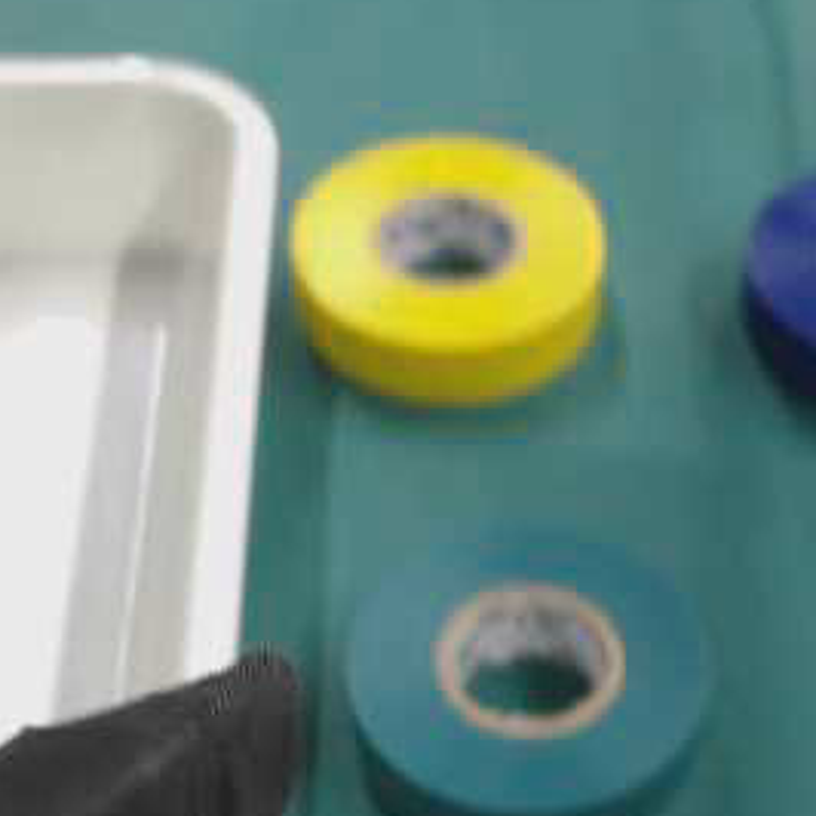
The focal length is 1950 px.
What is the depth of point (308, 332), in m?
0.464
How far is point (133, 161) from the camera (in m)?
0.467
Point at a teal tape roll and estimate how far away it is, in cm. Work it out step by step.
Pixel: (526, 670)
Endpoints: (351, 688), (710, 688)
Apparent span = 710 − 351 = 359 px
Physical span ≈ 7.1 cm
Depth = focal length × physical span ÷ apparent span = 1950 × 7.1 ÷ 359 = 38.6 cm
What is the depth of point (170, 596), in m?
0.381
